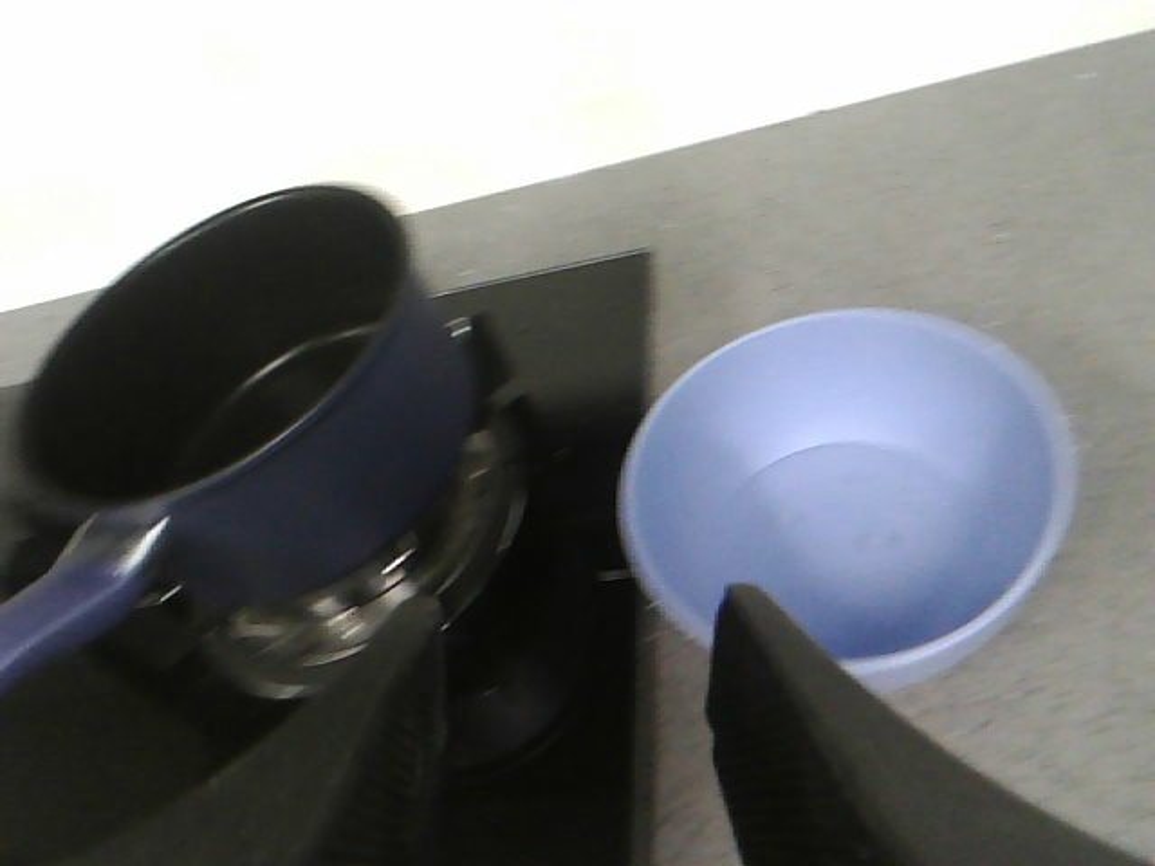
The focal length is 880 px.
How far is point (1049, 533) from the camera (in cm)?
26.9
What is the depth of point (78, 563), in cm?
30.3
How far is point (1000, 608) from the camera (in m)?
0.26
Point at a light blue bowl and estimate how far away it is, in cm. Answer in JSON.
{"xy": [863, 464], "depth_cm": 37.3}
